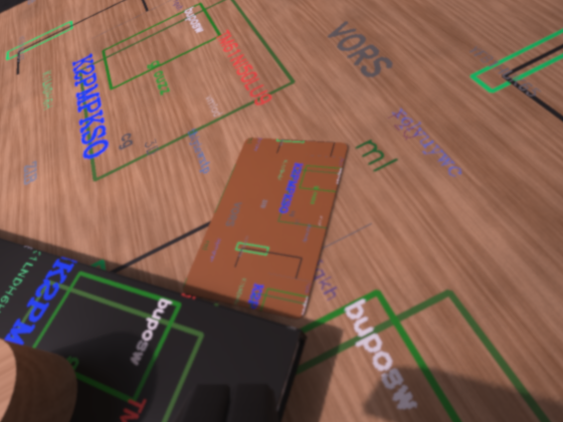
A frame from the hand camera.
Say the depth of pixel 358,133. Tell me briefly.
It's roughly 18.0 centimetres from the lens.
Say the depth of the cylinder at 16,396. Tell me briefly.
It's roughly 11.2 centimetres from the lens.
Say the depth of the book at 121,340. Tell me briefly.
It's roughly 14.1 centimetres from the lens.
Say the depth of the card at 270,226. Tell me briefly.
It's roughly 16.4 centimetres from the lens.
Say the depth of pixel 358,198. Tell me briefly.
It's roughly 16.1 centimetres from the lens.
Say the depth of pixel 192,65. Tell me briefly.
It's roughly 24.6 centimetres from the lens.
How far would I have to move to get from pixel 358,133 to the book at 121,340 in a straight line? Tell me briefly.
Best guess: 13.5 centimetres.
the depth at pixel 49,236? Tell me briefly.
Maybe 19.6 centimetres.
